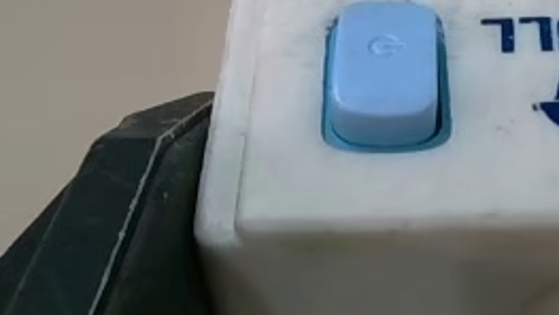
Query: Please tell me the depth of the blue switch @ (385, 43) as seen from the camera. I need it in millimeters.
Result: around 81 millimeters
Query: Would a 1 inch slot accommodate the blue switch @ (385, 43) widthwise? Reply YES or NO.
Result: YES
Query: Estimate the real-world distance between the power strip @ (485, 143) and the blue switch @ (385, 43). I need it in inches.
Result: around 0.5 inches
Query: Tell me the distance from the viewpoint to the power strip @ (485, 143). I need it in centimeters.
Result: around 7.8 centimeters
